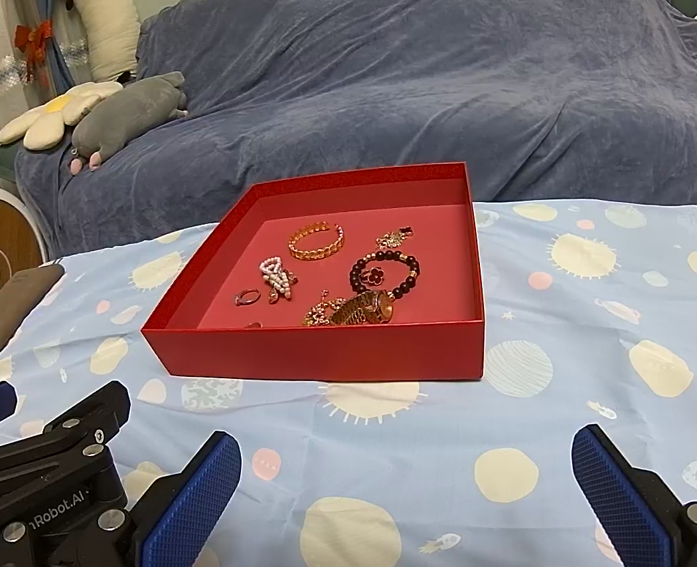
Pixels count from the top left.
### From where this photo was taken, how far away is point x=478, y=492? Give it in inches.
About 7.2 in.

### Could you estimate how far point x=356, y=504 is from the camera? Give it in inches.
About 7.6 in.

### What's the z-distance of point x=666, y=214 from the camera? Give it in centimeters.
About 35.1 cm.

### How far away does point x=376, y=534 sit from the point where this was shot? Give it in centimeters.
About 17.7 cm.

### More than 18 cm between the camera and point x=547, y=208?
Yes.

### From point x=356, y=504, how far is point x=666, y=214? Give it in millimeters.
About 431 mm.

